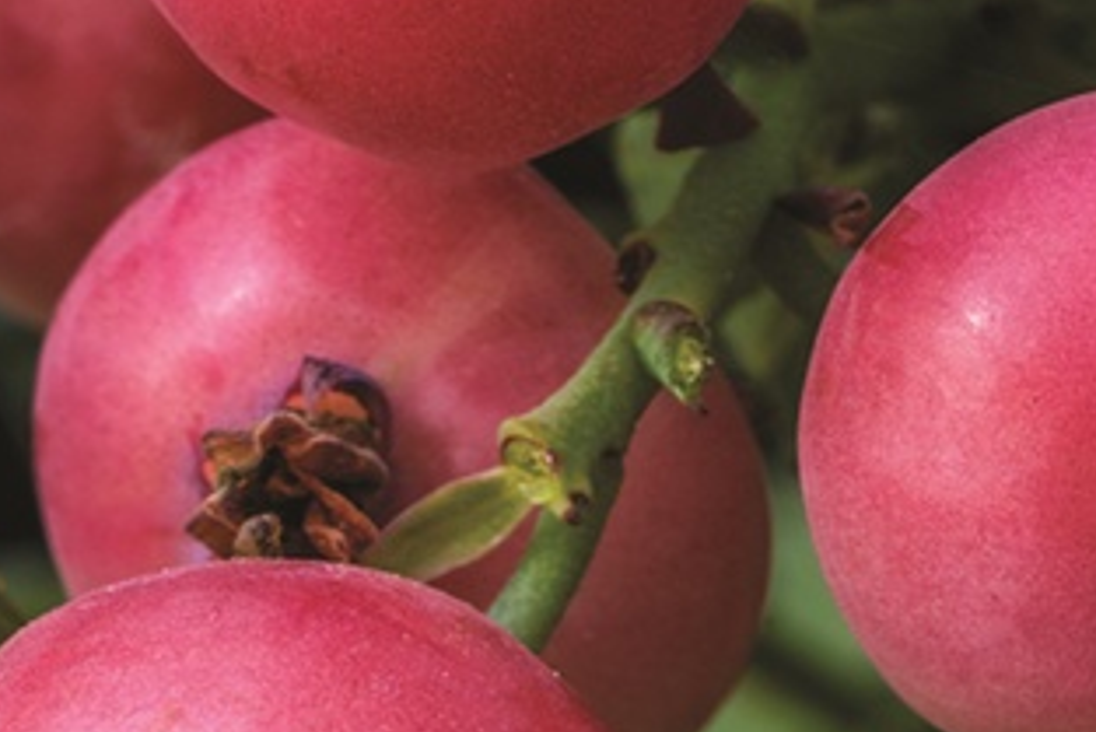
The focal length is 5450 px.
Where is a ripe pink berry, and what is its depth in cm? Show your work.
Pixel: (435, 373)
Opposite edges: (92, 253), (765, 562)
Size in the image = √((765 − 92)² + (562 − 253)²) = 741 px
Actual size ≈ 1.3 cm
Depth = focal length × actual size / size in the image = 5450 × 1.3 / 741 = 9.6 cm
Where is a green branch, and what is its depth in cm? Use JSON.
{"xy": [719, 173], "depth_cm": 9.8}
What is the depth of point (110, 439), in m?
0.099
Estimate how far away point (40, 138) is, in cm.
11.5
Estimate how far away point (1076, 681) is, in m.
0.091
